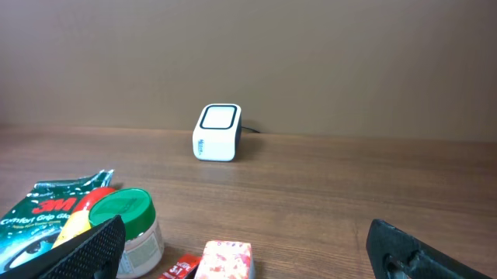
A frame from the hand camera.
Operator: Is the straight-line distance from the robot's fingertips to the white barcode scanner more than 30 cm? Answer in JSON.
Robot: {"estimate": true}
Operator: What displacement of the white barcode scanner near (218, 129), in camera-frame left/right, up/down and forward/back, would make it coincide with the green lid near (128, 202)? [cm] Use signs: + is right and up and forward. Answer in JSON.
Robot: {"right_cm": -7.4, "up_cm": -9.1, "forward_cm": -24.1}
